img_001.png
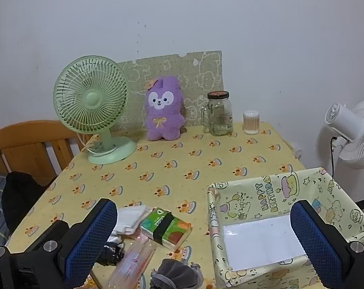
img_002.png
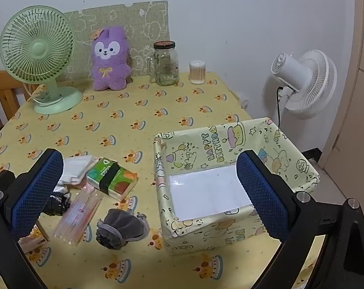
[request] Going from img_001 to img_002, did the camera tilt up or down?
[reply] down
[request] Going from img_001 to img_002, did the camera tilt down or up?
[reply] down
